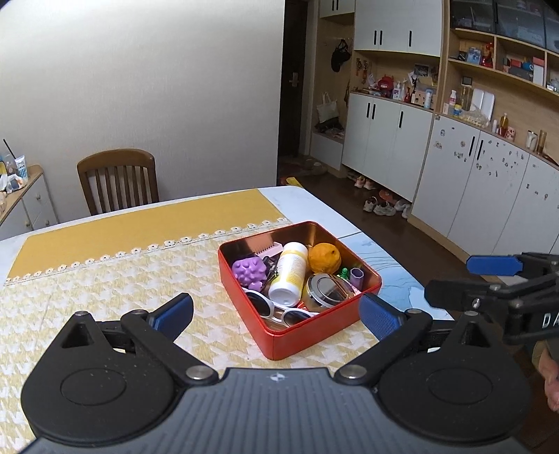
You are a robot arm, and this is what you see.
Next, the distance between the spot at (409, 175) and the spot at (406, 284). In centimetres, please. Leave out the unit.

188.1

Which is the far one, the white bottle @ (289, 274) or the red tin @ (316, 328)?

white bottle

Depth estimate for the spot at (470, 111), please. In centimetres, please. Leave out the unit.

140.2

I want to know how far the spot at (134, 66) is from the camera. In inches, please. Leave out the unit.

34.6

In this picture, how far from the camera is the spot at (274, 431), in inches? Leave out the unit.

1.6

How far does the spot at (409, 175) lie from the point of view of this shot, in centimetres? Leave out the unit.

197.9

